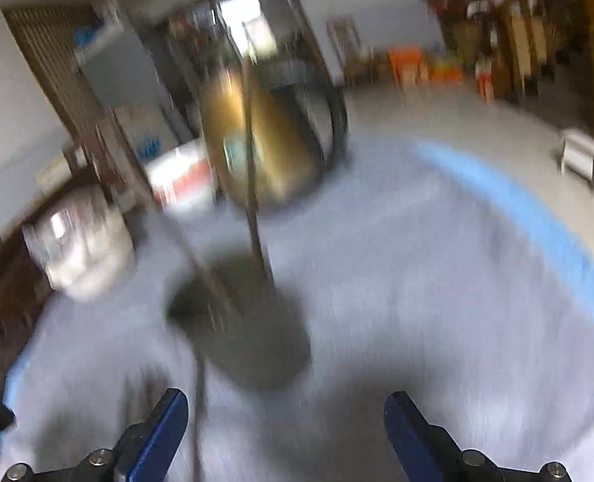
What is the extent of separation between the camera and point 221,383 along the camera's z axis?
0.251 metres

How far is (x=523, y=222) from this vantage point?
26.9 centimetres

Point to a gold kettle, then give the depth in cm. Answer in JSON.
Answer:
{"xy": [262, 139], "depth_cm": 40.1}

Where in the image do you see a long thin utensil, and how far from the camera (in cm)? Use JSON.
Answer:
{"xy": [198, 460], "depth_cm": 19.4}

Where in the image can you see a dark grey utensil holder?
(249, 330)

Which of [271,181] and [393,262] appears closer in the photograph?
[393,262]

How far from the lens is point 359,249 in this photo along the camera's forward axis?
33.5cm

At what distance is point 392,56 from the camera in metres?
3.483

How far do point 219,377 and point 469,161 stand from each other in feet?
1.436

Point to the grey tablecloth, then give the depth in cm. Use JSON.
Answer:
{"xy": [407, 305], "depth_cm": 25.7}

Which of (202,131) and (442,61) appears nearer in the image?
(202,131)

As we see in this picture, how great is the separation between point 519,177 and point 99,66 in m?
3.253

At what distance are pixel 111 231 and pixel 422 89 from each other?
376.0 cm

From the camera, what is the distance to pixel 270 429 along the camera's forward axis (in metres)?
0.203

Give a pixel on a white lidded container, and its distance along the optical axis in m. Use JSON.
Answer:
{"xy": [81, 253], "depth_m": 0.416}

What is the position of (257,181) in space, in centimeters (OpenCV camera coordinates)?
(-5.3, -8.2, 42.5)

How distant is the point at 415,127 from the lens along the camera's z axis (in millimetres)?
2254

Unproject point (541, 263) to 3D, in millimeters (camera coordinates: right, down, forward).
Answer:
(215, 7, 220)

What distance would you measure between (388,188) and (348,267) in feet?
0.513

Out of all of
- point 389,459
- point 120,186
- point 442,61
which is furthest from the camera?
point 442,61

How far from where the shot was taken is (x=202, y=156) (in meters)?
0.495

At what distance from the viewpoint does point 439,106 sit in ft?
8.454
